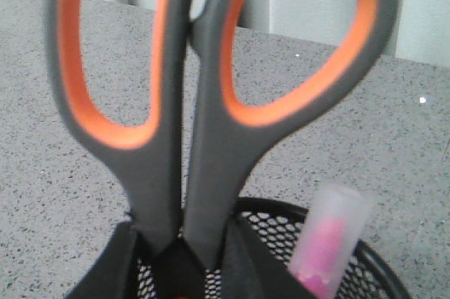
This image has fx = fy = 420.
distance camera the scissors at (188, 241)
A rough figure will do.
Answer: approximately 11 cm
